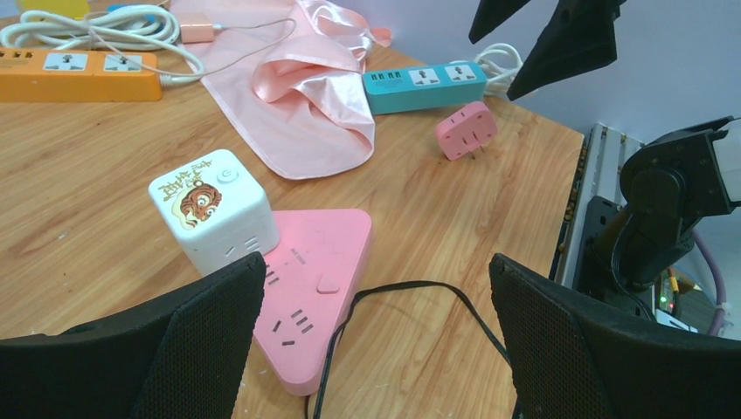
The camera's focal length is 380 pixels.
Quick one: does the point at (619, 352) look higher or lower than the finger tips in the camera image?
In the camera image, the point at (619, 352) appears lower than the finger tips.
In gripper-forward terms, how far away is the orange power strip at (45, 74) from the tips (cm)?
About 24.7 cm along the axis.
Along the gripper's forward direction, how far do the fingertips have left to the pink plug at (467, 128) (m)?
0.259 m more.
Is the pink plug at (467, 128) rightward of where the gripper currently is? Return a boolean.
True
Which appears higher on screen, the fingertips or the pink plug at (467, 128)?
In the photo, the pink plug at (467, 128) appears higher than the fingertips.
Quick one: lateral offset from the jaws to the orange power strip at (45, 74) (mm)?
Just about 326 mm to the left.
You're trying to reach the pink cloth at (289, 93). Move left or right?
Left, as far as I can tell.
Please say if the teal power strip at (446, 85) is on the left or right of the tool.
Right, as far as I can tell.
